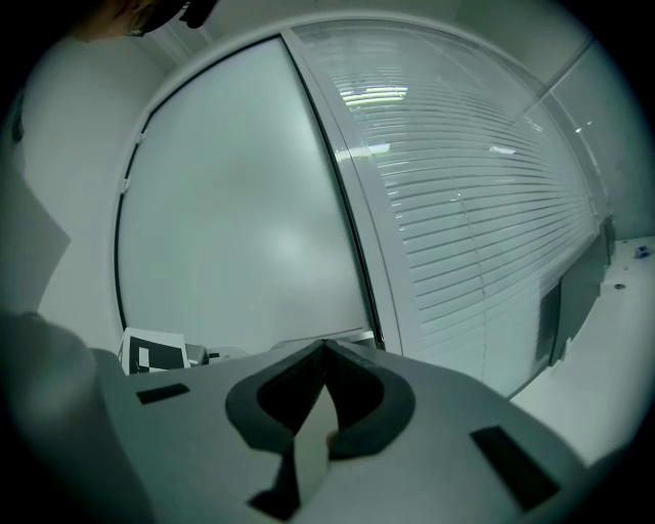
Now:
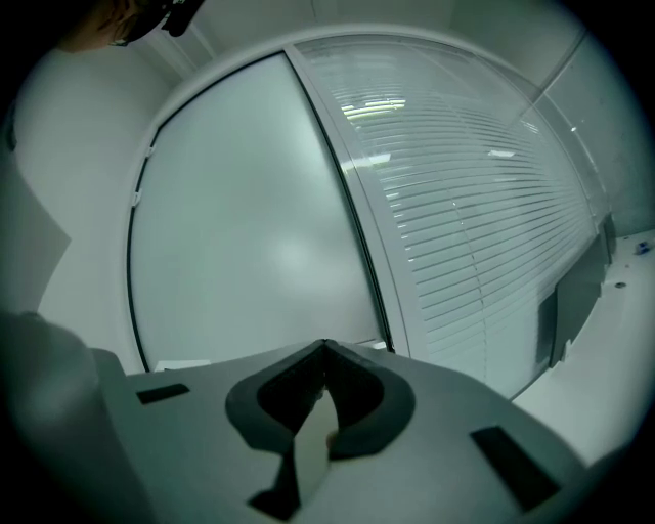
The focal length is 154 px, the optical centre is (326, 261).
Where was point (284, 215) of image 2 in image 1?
[276, 204]
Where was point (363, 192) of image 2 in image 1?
[358, 181]
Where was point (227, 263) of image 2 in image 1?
[218, 253]
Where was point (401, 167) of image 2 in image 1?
[401, 157]
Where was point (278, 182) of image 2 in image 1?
[272, 171]
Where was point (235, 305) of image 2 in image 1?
[225, 296]
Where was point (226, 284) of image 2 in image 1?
[217, 274]
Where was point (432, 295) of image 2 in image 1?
[428, 291]
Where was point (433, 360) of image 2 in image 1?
[427, 360]
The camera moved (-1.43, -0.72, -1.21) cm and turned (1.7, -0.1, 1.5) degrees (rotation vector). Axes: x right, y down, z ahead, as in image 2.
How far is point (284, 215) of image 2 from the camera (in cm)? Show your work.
Match in image 1: (276, 204)
Lens distortion: small
With the camera's turn undone = (276, 204) rotated by (-1.7, 0.1, -1.5) degrees = (275, 210)
Shift in x = 275 - 284 = -9 px, too small to triangulate
Depth ≈ 29.7 cm
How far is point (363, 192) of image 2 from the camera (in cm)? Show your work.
Match in image 1: (358, 181)
Lens distortion: too large to triangulate
Depth ≈ 24.8 cm
